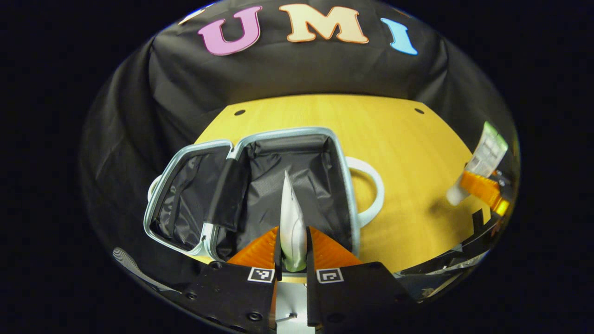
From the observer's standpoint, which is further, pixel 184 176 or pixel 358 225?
pixel 184 176

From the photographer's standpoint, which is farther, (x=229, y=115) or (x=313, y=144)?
(x=229, y=115)

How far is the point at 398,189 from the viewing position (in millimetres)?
286

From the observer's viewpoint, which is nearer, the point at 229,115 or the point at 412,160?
the point at 412,160

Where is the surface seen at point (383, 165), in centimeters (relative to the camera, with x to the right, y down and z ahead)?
(22.4, -1.0, 33.4)

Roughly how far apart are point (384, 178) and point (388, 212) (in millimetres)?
98

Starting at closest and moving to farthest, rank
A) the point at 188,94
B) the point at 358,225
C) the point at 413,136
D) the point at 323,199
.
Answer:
the point at 358,225 → the point at 323,199 → the point at 413,136 → the point at 188,94

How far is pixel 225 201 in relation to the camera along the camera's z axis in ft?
0.783

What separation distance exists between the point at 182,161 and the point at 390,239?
58.6 cm

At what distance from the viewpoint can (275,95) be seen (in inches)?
24.69

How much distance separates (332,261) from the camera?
0.079 meters

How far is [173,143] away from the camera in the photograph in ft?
2.218

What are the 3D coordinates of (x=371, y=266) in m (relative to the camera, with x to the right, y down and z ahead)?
(0.044, 0.066, 0.061)

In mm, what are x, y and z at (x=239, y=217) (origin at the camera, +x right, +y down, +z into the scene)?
(-113, 110, 266)

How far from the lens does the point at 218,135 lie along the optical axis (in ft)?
1.659

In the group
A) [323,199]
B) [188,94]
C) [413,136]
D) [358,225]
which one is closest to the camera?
[358,225]

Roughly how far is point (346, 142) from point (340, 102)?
0.970 feet

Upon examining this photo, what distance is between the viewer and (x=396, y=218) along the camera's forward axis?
243 millimetres

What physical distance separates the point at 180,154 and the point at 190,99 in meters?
0.500

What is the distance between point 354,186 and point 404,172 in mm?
161

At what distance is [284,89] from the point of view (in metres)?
0.594

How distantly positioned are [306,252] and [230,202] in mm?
198

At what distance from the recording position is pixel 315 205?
0.901ft
